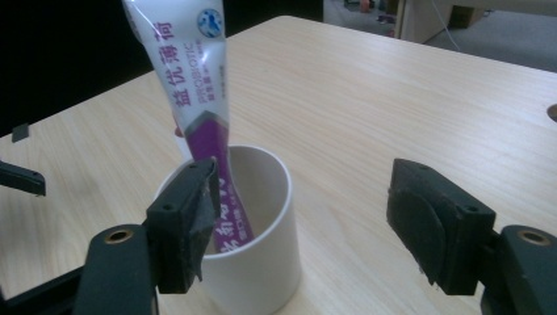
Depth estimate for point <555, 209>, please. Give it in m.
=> 0.223
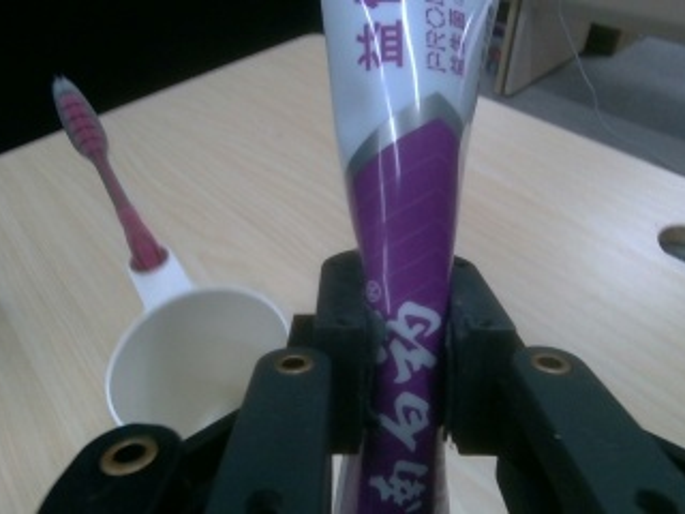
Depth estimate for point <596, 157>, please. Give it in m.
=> 0.433
